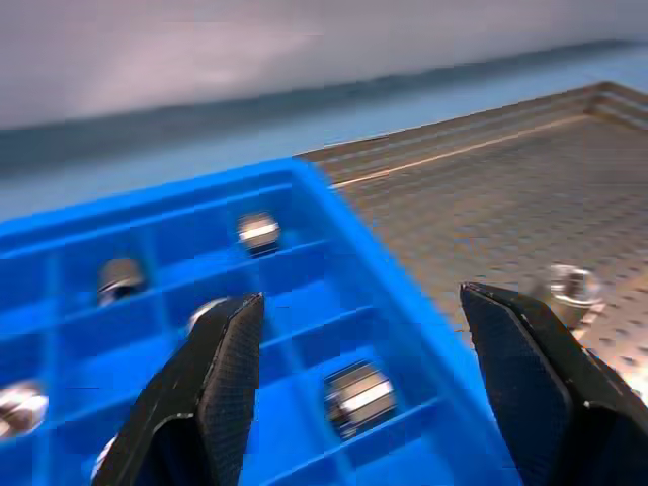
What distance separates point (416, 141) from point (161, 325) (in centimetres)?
33.2

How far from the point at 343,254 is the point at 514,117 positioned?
36.7cm

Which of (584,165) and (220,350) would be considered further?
(584,165)

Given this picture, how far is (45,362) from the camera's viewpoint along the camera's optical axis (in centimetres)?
20.0

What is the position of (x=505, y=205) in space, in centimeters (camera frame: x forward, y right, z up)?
(37.1, 16.8, 3.7)

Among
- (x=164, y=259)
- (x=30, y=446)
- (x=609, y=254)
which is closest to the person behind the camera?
(x=30, y=446)

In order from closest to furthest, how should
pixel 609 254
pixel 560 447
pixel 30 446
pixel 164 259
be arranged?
pixel 560 447, pixel 30 446, pixel 164 259, pixel 609 254

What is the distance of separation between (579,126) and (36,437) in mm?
576

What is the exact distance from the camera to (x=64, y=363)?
0.209m

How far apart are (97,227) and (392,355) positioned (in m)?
0.186

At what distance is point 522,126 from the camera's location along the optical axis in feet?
1.567

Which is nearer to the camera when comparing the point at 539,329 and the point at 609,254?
the point at 539,329

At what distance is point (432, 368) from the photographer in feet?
0.593

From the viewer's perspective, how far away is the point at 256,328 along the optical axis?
9.9 cm

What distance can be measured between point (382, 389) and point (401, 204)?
21.7cm

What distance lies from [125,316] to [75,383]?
41 mm

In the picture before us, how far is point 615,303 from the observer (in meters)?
0.284

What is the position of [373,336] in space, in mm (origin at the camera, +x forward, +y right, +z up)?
(228, 27, -52)

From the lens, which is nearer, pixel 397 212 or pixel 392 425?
pixel 392 425

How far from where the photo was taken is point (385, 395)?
183 mm

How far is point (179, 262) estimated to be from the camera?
0.271 meters

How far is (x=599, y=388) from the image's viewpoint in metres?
0.063

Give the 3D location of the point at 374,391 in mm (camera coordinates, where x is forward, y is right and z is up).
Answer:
(183, 22, -67)
